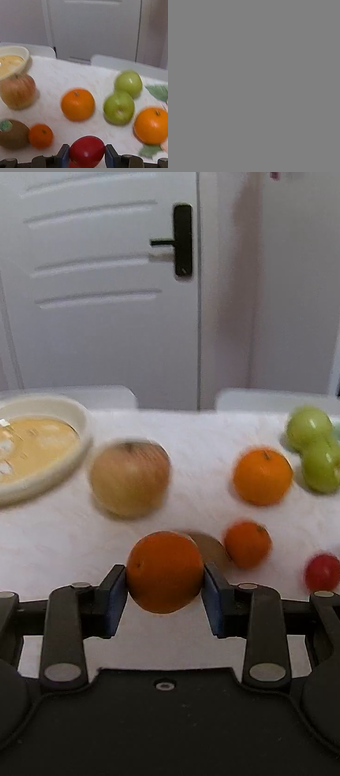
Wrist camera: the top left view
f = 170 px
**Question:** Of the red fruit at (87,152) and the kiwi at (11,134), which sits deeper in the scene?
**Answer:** the kiwi

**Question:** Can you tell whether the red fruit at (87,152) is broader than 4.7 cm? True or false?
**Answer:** false

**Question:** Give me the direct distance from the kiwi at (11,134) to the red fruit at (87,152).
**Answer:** 6.1 in

